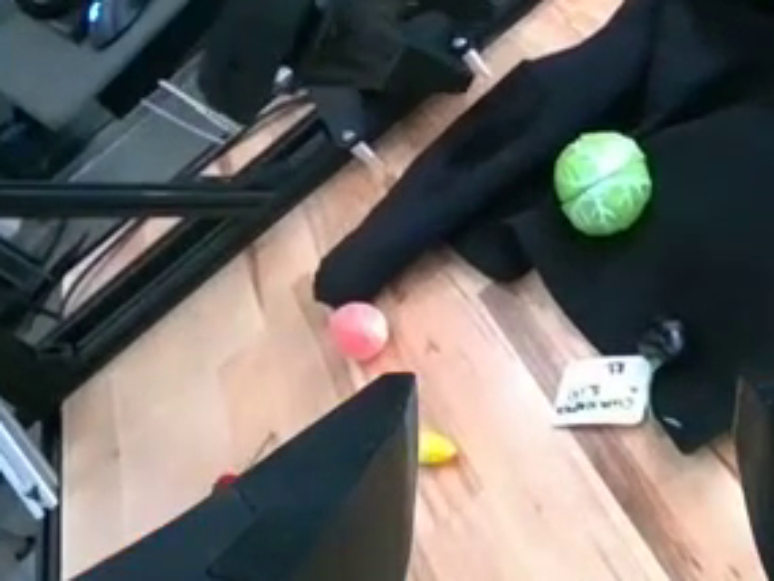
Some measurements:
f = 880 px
Pushing the pink ball at column 359, row 327 away from the green ball at column 601, row 164: left or right, camera view?

left

If you read the photo like a line of English text, does the black cloth at column 726, row 69 come after or before the middle?

after

Which object has less sideways clearance from the picture's right border, the green ball at column 601, row 164 or the pink ball at column 359, row 327?

the green ball

Which direction, left or right, would you tug the black cloth at column 726, row 69 to get it nearer the middle of the image?

left

